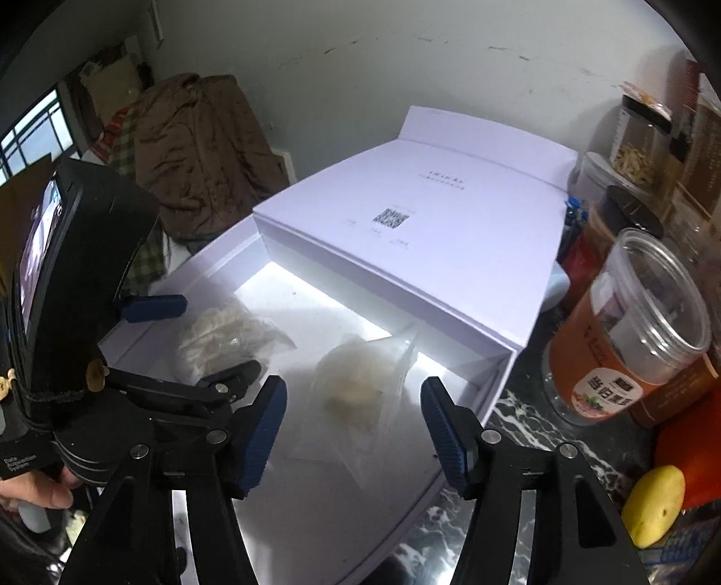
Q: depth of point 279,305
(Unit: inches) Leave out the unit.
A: 9
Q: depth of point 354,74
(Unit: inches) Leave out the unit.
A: 15
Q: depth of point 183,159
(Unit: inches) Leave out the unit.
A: 20
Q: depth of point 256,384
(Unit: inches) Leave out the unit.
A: 7
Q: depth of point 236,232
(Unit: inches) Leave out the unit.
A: 8
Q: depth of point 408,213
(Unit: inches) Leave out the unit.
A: 8
